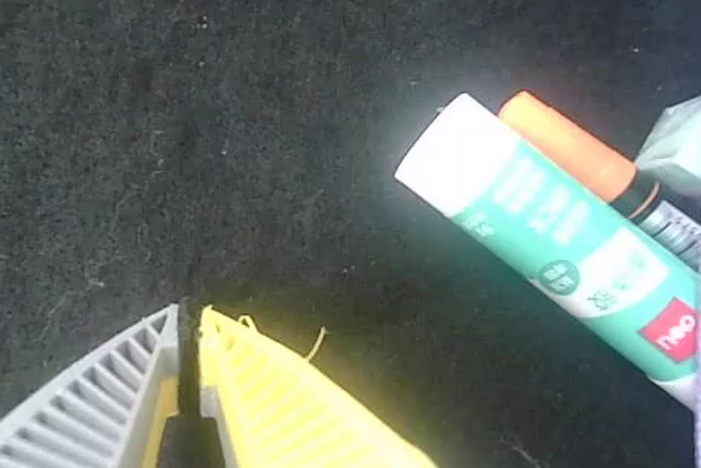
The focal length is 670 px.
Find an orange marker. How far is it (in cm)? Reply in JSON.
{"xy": [579, 156], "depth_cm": 13.1}
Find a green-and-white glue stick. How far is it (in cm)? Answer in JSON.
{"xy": [554, 244], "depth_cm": 12.1}
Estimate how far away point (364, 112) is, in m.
0.144
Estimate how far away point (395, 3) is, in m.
0.142
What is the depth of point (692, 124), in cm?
12.8
